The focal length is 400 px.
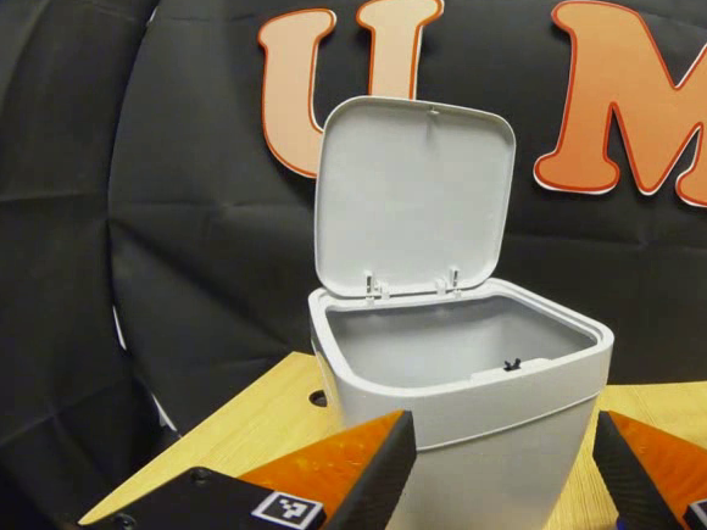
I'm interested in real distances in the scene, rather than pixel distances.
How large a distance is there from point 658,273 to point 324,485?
1.905ft

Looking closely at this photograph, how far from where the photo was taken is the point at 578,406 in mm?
234

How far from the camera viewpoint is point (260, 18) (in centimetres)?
56.9

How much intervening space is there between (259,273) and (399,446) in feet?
2.004

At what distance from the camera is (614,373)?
534 millimetres

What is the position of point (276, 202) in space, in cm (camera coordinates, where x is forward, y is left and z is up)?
(65.5, 13.7, 11.4)

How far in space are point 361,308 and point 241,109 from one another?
1.573ft

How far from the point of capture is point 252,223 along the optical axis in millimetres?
683

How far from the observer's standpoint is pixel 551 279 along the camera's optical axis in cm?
52.0

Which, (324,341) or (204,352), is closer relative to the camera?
(324,341)

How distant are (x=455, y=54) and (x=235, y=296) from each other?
61.1 cm

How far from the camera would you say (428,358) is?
0.443 metres

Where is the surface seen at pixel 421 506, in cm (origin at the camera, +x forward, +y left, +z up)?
(23.7, -2.9, -20.2)

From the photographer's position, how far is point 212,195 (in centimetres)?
69.5

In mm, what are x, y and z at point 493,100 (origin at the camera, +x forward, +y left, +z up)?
(464, -176, 257)

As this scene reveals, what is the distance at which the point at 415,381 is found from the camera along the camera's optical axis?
448 mm

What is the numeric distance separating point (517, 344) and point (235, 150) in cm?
57.5

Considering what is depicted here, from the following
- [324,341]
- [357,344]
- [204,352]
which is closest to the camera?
[324,341]

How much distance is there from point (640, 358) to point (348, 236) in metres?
0.538

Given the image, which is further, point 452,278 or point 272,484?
point 452,278

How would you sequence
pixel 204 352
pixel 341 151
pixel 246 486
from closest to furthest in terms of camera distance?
pixel 246 486 < pixel 341 151 < pixel 204 352

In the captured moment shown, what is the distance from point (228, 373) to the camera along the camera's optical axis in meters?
0.808

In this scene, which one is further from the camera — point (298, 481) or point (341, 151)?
point (341, 151)
